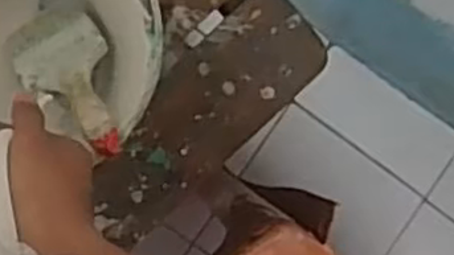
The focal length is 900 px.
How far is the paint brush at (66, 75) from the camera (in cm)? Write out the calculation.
Opposite edges: (82, 11), (102, 157)
Actual size across the view ≈ 10.9 cm
Apparent size = sqrt((102 - 82)^2 + (157 - 11)^2) = 147 px
Distance = focal length * actual size / apparent size = 900 * 10.9 / 147 = 66.7 cm
